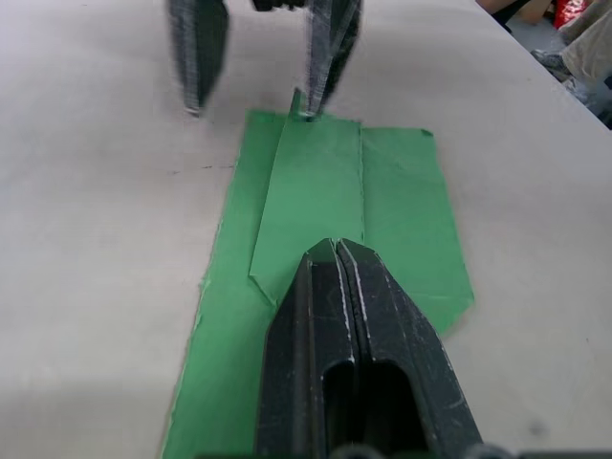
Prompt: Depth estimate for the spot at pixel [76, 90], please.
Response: 13.6 cm.

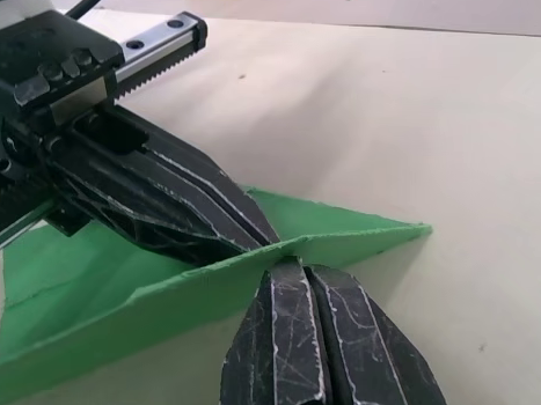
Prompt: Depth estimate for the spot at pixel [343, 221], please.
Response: 13.6 cm.

